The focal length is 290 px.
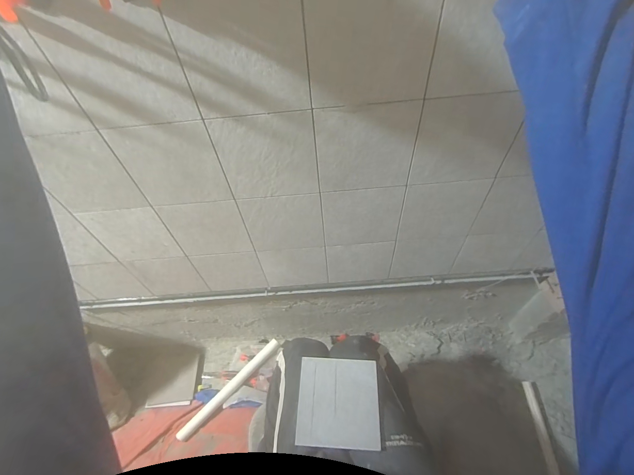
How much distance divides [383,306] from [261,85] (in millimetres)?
694

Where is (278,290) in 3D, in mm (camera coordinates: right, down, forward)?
(-101, 139, 768)

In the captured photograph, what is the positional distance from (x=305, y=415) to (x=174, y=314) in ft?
1.756

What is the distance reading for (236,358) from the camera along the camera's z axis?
1007 mm

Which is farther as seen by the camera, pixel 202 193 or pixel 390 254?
pixel 390 254

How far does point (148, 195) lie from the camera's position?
50.0cm

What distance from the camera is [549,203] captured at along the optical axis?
0.767 ft

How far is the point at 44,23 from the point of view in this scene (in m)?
0.312

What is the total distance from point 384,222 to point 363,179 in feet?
0.400

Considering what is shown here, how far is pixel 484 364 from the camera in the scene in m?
0.917

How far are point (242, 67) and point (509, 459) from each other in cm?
103.7

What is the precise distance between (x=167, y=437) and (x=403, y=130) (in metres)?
1.025

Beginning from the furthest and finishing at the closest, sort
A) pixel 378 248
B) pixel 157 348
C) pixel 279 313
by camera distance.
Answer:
pixel 157 348, pixel 279 313, pixel 378 248

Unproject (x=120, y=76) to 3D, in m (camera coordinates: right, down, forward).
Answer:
(-0.240, -0.197, 0.358)

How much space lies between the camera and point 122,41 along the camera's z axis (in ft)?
1.076

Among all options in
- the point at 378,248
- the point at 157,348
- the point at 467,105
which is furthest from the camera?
the point at 157,348

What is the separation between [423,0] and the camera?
31.1 centimetres

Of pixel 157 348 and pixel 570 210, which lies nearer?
pixel 570 210

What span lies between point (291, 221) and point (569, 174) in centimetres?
42.0

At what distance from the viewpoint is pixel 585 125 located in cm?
20.0

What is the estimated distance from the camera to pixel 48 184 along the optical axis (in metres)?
0.461

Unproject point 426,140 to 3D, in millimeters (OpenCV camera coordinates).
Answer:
(162, -145, 436)

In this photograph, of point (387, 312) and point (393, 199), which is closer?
point (393, 199)
